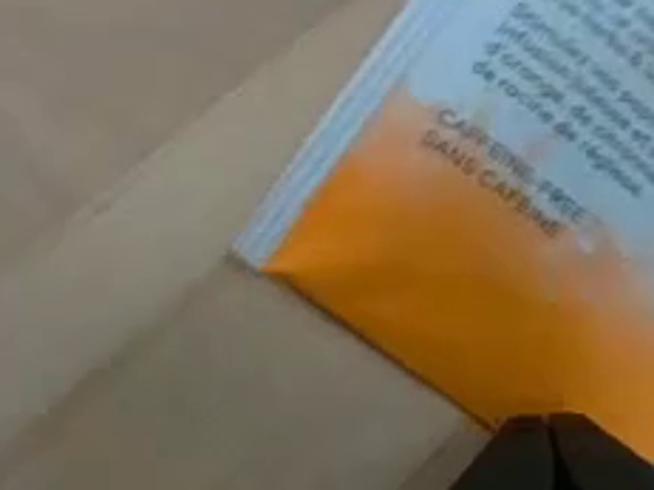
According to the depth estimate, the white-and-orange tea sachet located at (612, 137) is 11.2 centimeters from the camera.
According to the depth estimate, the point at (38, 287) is 9.5 centimeters from the camera.
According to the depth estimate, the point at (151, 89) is 10.2 centimeters from the camera.
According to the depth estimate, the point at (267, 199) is 10.2 centimeters from the camera.
